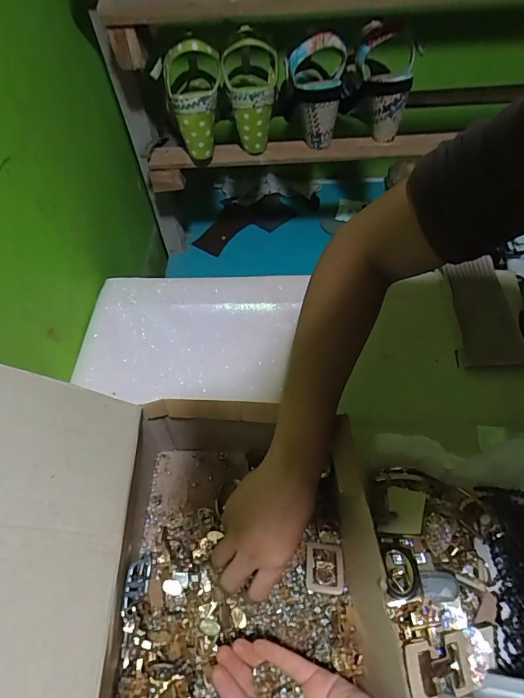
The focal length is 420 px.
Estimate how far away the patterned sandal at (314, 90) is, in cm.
59.4
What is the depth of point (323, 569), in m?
0.40
